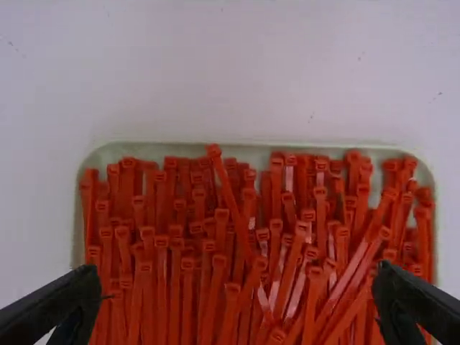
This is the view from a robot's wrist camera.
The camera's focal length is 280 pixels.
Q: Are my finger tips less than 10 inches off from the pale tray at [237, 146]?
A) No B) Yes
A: B
